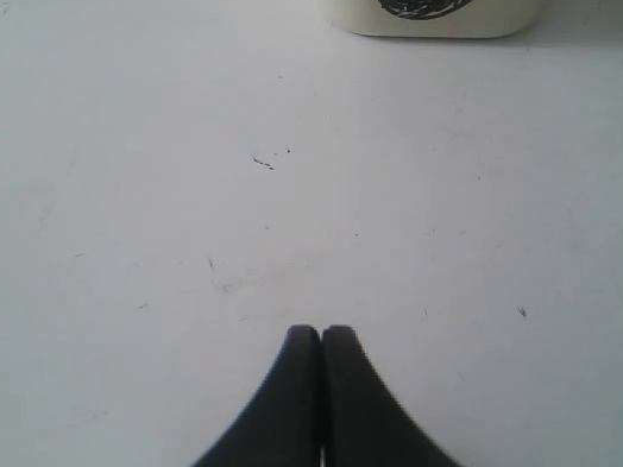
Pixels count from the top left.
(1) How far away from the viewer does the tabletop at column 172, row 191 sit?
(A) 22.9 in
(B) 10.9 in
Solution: B
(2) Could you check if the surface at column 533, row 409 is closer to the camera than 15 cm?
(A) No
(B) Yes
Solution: A
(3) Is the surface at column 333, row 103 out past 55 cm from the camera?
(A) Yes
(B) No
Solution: B
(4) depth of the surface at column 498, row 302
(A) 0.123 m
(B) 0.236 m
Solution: B
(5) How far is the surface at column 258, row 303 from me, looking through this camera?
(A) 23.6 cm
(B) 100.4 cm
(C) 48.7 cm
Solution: A
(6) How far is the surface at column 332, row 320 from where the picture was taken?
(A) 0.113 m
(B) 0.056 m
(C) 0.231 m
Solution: C
